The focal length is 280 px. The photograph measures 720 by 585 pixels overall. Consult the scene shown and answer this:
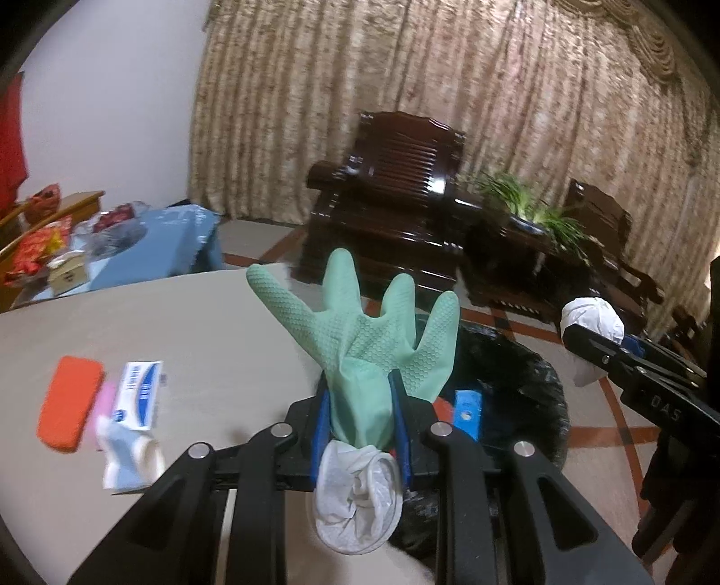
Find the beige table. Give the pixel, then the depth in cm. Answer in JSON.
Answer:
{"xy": [179, 324], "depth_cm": 37.5}

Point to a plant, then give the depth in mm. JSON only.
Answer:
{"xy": [531, 202], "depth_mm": 1369}

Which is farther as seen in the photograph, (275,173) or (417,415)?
(275,173)

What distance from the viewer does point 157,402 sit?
0.259m

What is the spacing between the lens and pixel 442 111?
147.6 cm

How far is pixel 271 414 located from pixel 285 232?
1.873 metres

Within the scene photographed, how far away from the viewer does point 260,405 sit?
299 millimetres

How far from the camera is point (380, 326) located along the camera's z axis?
132 mm

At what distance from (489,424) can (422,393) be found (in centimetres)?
35.8

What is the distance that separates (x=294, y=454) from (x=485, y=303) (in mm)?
1645

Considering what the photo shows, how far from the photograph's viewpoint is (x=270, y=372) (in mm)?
342

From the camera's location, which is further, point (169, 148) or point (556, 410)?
point (169, 148)

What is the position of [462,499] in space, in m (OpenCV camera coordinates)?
(0.024, 0.045, 0.050)

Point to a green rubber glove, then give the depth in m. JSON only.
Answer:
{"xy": [373, 328], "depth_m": 0.129}

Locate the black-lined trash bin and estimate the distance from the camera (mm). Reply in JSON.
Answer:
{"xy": [540, 373], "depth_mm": 343}

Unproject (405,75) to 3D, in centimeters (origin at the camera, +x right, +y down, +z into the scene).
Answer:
(30.3, -155.1, 135.0)

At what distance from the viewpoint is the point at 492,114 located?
1.373 metres

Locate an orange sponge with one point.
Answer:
[67,407]

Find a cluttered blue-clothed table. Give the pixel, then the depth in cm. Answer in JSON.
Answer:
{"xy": [149, 243], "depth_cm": 59.0}

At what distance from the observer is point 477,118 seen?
1446mm

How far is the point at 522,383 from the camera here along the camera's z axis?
359 mm

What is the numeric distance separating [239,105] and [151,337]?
7.186 ft

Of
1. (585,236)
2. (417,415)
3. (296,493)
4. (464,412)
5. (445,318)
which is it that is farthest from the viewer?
(585,236)
